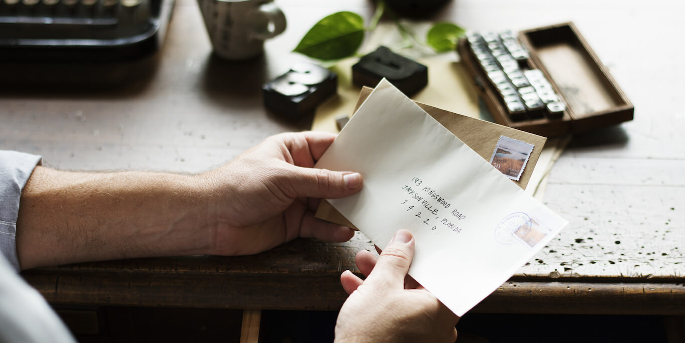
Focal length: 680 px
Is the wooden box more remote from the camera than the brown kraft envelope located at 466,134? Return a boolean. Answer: true
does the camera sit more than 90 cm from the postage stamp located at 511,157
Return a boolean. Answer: false
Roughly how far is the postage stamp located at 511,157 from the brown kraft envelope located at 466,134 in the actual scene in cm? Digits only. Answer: 4
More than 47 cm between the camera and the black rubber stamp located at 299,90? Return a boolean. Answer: true
